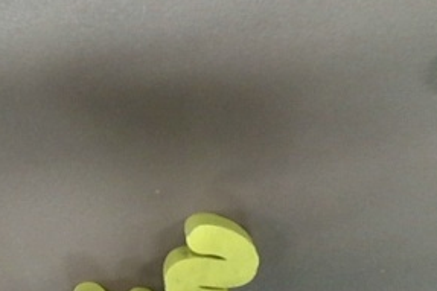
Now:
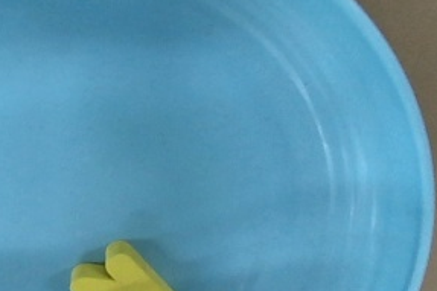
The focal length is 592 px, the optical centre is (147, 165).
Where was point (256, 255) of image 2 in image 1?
out of view
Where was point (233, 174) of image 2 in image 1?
out of view
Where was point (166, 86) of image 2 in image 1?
out of view
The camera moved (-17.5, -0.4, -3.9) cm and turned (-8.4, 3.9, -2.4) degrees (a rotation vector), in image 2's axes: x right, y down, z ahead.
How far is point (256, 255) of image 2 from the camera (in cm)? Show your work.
Same point in image 1: out of view, so can't triangulate
Depth by eye ≈ 18.5 cm
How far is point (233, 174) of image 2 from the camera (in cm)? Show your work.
Same point in image 1: out of view, so can't triangulate
Depth by eye ≈ 17.3 cm
